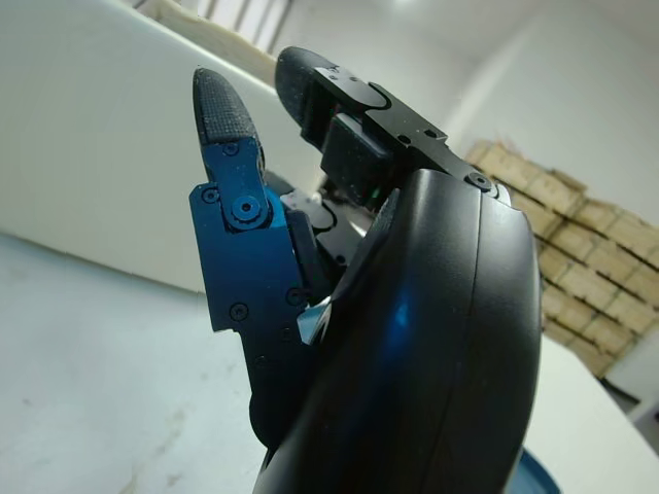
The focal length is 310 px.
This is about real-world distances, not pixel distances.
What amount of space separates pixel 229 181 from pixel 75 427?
0.669ft

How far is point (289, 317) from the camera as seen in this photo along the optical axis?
71 mm

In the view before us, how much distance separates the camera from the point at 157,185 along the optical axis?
0.885 ft

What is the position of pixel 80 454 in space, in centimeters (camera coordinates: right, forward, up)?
(-13.4, 17.1, -12.1)

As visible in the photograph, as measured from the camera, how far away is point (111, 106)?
237mm

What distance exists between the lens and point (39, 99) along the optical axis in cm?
22.7

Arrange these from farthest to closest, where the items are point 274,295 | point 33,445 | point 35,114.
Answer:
point 35,114 → point 33,445 → point 274,295

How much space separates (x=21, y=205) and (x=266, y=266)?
0.31 meters

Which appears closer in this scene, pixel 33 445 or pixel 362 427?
pixel 362 427

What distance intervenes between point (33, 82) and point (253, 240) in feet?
0.89

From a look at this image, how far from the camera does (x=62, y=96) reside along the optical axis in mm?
228

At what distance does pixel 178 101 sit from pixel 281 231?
225mm

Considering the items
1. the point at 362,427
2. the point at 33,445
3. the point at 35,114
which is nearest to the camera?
the point at 362,427

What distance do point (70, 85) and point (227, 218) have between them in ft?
0.82

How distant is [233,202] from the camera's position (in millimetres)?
74

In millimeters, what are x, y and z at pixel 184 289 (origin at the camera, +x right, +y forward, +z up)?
(-137, 318, -50)

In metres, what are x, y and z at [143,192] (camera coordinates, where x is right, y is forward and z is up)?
(-0.153, 0.271, 0.043)

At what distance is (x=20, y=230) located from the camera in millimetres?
268

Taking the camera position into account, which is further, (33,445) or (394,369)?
(33,445)

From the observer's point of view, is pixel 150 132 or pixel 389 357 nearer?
pixel 389 357

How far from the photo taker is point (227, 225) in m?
0.07

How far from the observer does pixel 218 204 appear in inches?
2.93

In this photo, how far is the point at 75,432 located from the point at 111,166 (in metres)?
0.19
